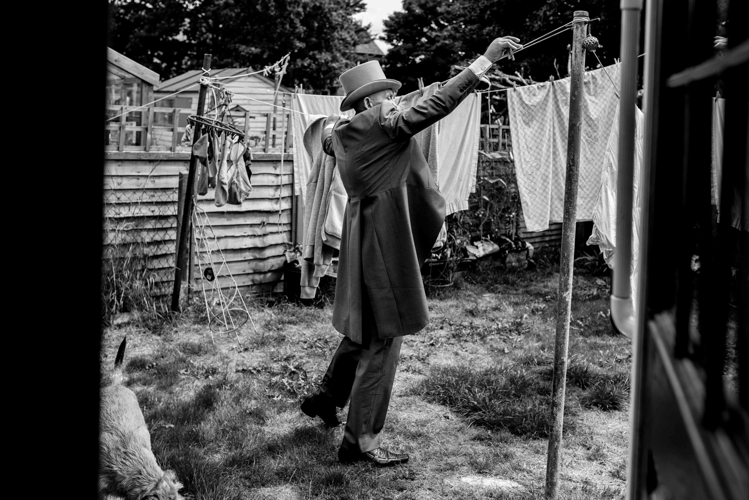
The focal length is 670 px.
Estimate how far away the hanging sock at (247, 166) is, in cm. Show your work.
Endpoints: (246, 147), (250, 183)
True size ≈ 31.9 cm
Size in pixels = √((250 − 246)² + (183 − 147)²) = 36 px
Depth = focal length × true size ÷ size in pixels = 670 × 31.9 ÷ 36 = 593.7 cm
